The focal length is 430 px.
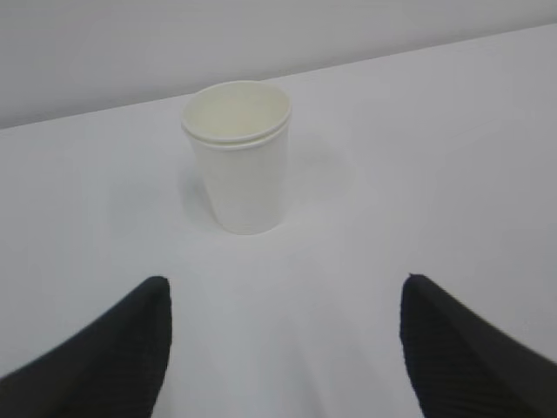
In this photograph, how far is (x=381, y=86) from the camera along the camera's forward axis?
46.8 centimetres

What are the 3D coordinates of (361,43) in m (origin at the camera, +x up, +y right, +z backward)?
(0.187, 0.102, -0.531)

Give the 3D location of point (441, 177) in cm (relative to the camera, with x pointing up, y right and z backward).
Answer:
(1.4, 13.0, -34.3)

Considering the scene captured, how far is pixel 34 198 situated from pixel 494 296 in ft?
1.14

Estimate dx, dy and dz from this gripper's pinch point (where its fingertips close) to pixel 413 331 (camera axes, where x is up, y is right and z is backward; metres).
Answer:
(-0.003, 0.032, 0.012)

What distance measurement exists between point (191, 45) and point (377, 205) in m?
0.28

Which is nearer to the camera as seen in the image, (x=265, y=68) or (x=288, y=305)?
(x=288, y=305)

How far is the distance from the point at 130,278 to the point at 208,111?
0.12 meters

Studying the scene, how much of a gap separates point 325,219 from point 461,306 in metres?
0.22

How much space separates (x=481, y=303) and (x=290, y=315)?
0.11 m

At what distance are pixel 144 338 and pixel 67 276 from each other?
0.713 ft

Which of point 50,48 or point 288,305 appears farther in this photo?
point 50,48

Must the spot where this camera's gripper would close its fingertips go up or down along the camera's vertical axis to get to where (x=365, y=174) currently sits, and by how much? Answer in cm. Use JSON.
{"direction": "up", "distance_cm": 4.8}

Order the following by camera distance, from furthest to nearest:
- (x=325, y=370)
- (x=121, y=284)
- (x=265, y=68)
1. (x=265, y=68)
2. (x=121, y=284)
3. (x=325, y=370)

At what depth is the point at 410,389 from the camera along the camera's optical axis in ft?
0.71

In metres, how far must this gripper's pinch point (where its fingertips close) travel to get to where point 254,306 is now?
0.14

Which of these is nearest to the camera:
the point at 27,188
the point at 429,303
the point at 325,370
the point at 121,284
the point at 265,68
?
the point at 429,303

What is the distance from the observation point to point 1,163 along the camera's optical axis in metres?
0.40

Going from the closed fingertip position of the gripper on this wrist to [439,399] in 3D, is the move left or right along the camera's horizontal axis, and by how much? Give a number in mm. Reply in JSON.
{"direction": "right", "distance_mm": 33}

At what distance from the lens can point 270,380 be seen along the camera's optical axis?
0.734 feet

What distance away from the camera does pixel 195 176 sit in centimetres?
36.4

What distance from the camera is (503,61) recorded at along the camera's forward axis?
0.50 metres

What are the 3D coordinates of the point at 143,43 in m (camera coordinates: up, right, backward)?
(0.160, -0.143, -0.457)

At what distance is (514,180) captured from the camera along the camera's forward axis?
0.33 m

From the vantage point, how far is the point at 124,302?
10.2cm

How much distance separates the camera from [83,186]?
1.191 feet

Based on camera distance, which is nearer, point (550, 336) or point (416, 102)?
point (550, 336)
